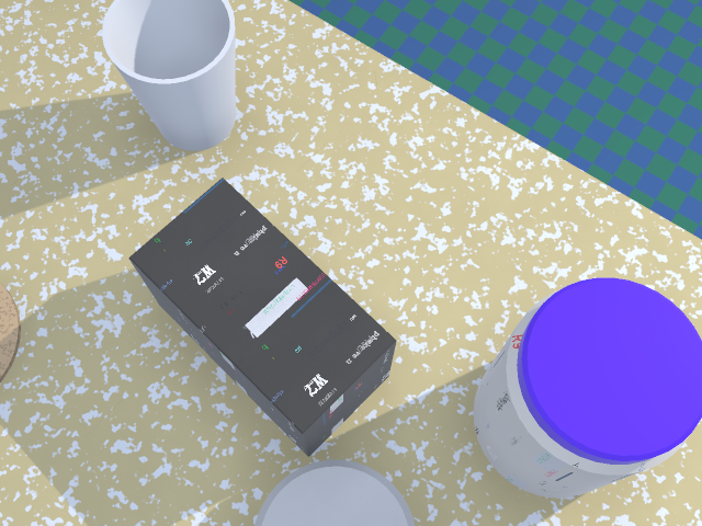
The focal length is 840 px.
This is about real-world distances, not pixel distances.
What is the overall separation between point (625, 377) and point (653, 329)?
26 mm

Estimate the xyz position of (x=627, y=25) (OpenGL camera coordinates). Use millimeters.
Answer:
(483, 414, -1462)

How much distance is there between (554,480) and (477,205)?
0.623 ft

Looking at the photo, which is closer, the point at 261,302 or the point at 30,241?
the point at 261,302

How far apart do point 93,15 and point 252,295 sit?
0.909 feet

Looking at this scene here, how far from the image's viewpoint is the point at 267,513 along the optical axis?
43.1 centimetres

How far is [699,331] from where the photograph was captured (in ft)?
1.655

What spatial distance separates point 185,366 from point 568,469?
0.230 meters

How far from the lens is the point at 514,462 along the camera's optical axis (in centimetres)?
42.6

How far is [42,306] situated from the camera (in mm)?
507

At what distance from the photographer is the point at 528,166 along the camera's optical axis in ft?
1.784

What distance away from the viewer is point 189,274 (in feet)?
1.411

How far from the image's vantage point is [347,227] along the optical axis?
1.729 ft

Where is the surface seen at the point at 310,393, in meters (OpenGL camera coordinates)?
(-0.020, -0.064, -0.408)

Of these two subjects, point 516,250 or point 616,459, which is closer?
point 616,459

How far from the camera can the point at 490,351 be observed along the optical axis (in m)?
0.499

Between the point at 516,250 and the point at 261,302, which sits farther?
the point at 516,250
